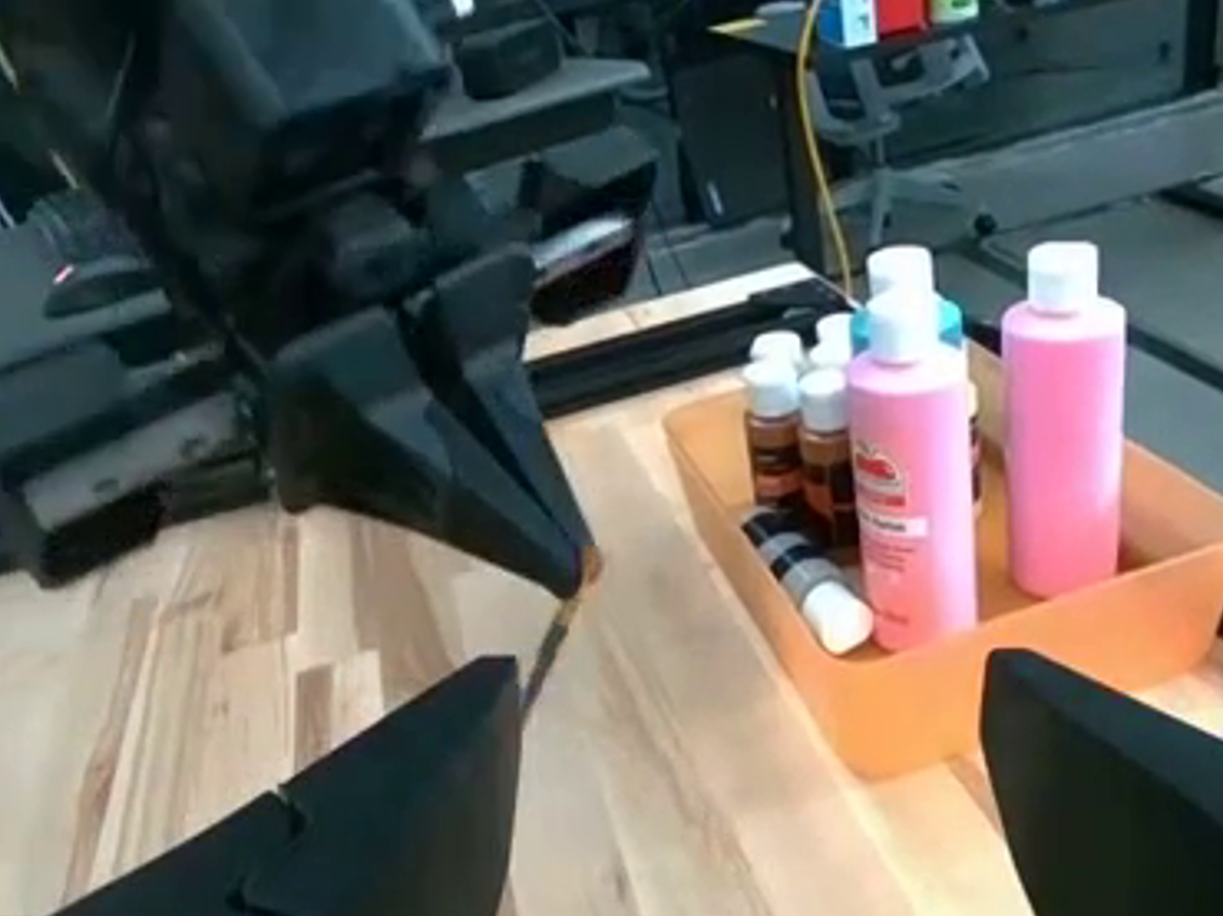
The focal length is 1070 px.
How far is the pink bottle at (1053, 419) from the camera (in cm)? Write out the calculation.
Actual span: about 4.8 cm
Edges: (1006, 419), (1122, 419)
Apparent span = 1122 - 1006 = 116 px
Depth = focal length * actual span / apparent span = 1070 * 4.8 / 116 = 44.3 cm
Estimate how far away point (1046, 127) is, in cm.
395.1
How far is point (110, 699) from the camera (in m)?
0.57
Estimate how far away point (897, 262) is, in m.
0.46
